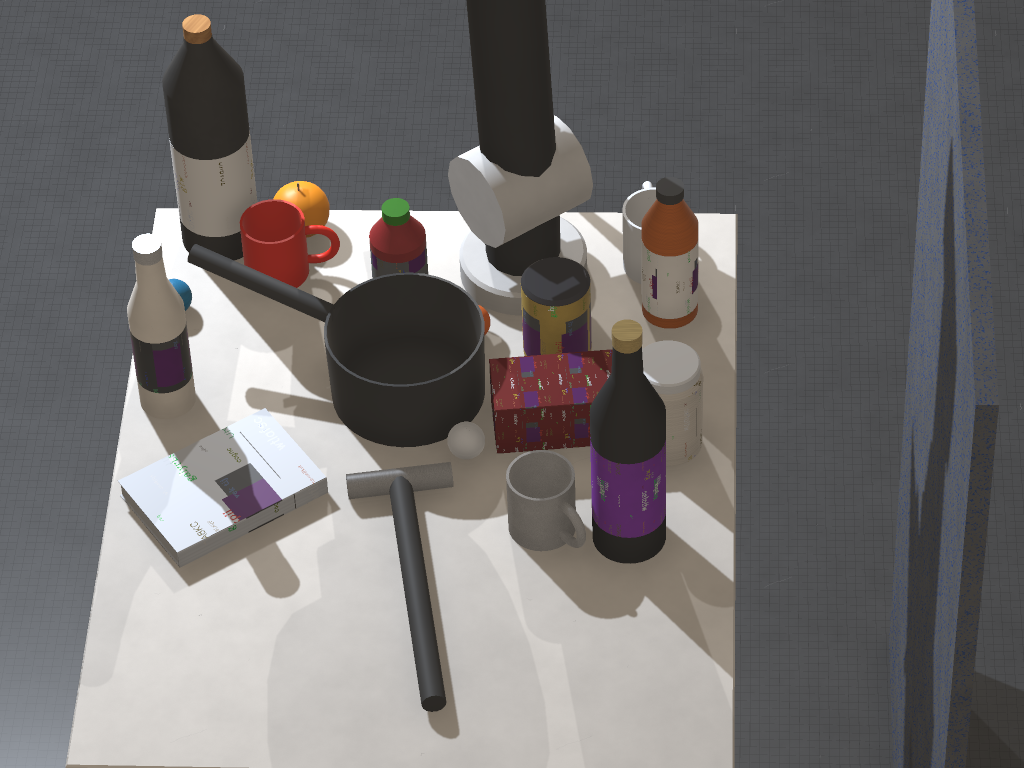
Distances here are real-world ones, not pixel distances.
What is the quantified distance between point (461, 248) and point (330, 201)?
1.231 metres

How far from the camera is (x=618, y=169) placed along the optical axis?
17.571ft

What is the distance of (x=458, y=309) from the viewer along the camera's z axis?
4.008 metres

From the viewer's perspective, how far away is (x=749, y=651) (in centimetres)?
472.5

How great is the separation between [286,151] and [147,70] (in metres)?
0.282

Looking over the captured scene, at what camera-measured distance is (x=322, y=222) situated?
415.9cm

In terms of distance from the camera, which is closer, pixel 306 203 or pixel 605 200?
pixel 306 203

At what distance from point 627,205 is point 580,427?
0.298 metres

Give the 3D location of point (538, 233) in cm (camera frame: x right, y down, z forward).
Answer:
(2.9, -16.3, 404.1)

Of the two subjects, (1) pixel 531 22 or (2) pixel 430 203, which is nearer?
(1) pixel 531 22

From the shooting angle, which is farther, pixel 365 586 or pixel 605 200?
pixel 605 200

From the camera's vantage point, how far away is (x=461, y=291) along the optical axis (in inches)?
156.84

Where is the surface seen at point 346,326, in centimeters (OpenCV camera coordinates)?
(-17.7, -6.2, 401.1)

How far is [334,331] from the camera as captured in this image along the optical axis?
398.7 centimetres

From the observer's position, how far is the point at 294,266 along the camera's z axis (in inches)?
161.61

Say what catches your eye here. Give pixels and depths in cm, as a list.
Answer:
- bottle (159, 335): 390.5 cm

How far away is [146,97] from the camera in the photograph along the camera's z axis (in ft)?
18.026

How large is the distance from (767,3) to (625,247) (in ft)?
5.175
